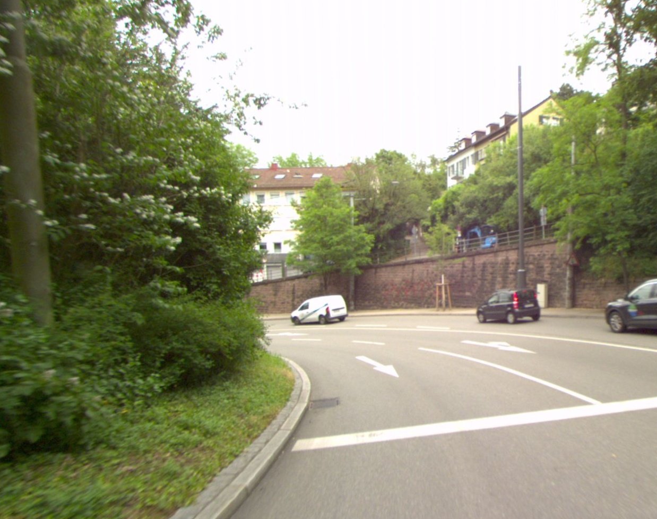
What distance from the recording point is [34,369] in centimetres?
508

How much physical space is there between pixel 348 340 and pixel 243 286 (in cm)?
1135

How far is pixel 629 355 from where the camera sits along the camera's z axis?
32.1 ft

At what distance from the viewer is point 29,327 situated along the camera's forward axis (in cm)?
571

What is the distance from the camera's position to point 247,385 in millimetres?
9630

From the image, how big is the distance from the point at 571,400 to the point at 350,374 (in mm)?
6673

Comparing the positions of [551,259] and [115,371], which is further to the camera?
[551,259]

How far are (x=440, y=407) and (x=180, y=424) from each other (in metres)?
3.63

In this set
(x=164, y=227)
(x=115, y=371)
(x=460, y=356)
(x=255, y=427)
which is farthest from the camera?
(x=460, y=356)

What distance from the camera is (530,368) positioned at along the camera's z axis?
9896 mm

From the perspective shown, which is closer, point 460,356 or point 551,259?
point 460,356

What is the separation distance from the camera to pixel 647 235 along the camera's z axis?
65.2 ft

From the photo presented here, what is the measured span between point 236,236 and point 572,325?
13.5 m

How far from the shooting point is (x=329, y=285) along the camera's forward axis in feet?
134

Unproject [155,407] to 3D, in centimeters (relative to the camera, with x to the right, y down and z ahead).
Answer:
(-216, 201, 718)

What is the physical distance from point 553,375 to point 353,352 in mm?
9708

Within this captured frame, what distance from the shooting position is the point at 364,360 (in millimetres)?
14953

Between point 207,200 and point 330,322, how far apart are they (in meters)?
25.6

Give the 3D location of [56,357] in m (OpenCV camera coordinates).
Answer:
(-2.30, 0.92, 5.14)

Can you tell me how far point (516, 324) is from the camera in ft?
66.4

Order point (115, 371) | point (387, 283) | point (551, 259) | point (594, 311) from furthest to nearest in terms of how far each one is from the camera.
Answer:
point (387, 283) → point (551, 259) → point (594, 311) → point (115, 371)

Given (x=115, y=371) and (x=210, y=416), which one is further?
(x=210, y=416)

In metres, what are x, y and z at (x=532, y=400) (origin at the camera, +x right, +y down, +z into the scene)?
(3.19, 2.23, 6.95)
